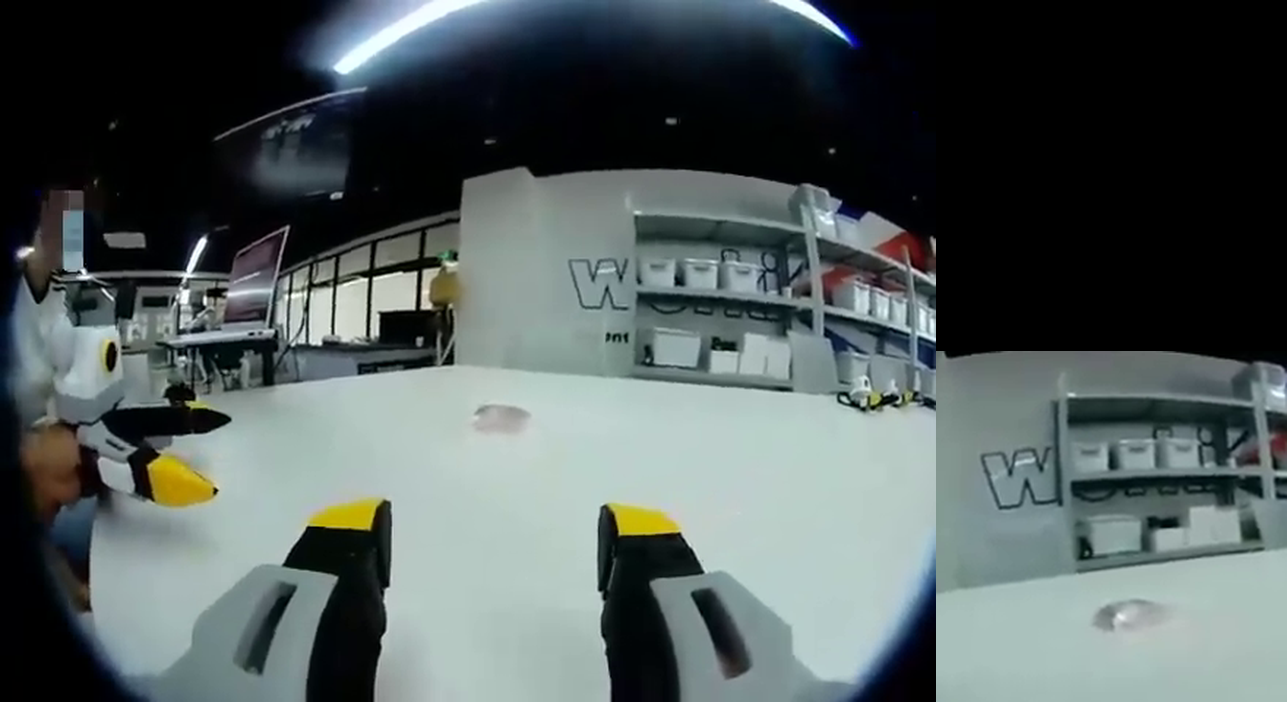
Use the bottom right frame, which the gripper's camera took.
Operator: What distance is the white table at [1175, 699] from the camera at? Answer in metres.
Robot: 0.22 m
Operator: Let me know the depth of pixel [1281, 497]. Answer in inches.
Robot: 126 in
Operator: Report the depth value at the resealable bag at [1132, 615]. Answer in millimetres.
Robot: 436 mm
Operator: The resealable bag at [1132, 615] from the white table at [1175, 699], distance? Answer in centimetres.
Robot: 22 cm
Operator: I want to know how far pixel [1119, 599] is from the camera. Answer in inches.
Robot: 24 in
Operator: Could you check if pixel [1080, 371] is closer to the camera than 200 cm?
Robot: No
